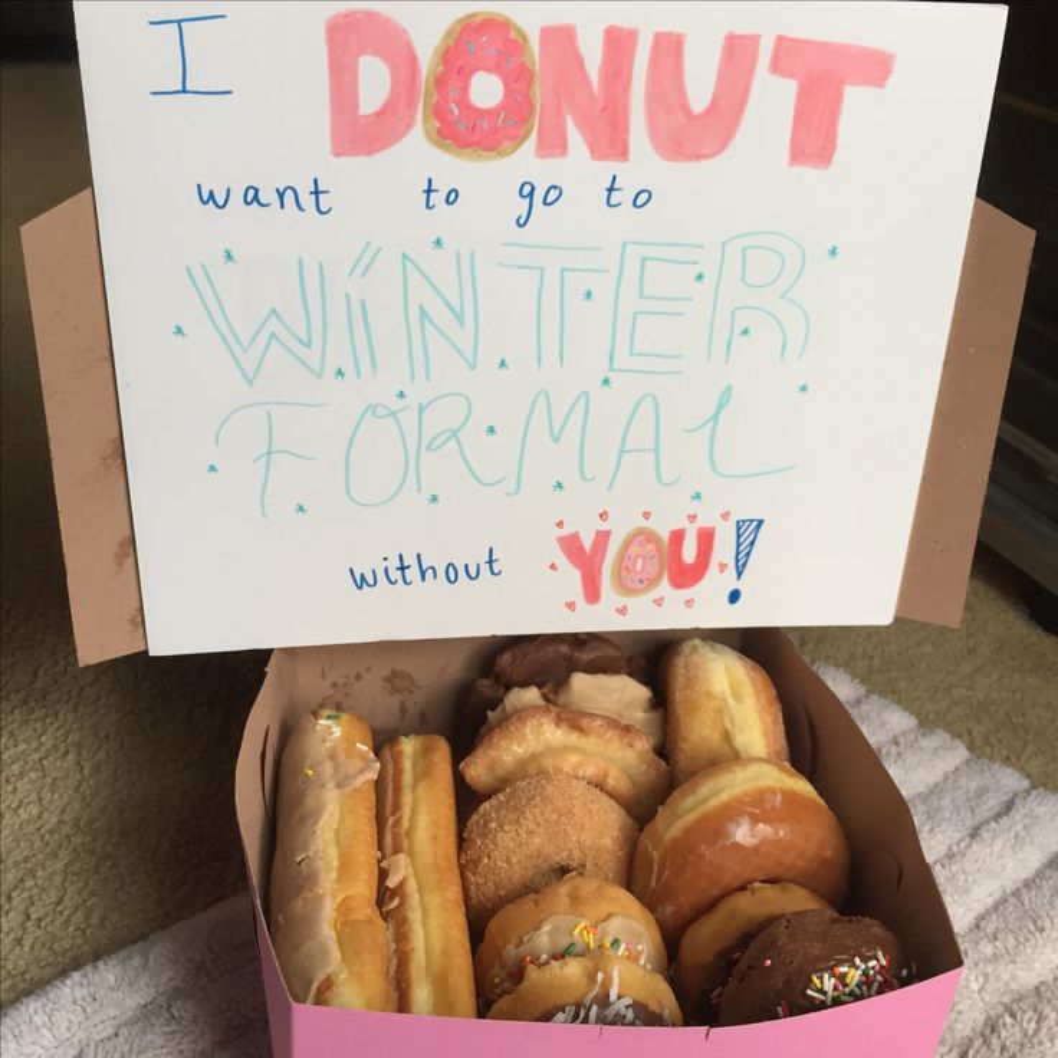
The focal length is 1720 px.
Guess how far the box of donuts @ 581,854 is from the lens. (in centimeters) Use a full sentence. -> The depth of the box of donuts @ 581,854 is 72.2 cm.
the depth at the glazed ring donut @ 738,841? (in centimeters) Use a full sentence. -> Measured from the camera, the glazed ring donut @ 738,841 is 70.3 cm away.
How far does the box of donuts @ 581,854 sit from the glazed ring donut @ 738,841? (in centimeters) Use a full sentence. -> The box of donuts @ 581,854 lies at a distance from the glazed ring donut @ 738,841 of about 6.7 cm.
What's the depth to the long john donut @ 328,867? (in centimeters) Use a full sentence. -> The distance from the camera to the long john donut @ 328,867 is 70.8 cm.
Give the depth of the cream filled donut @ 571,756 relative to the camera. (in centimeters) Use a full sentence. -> The distance between the lens and the cream filled donut @ 571,756 is 75.8 cm.
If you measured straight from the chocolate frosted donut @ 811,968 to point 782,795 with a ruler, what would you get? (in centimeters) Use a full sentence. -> The straight-line distance between the chocolate frosted donut @ 811,968 and point 782,795 is 8.8 cm.
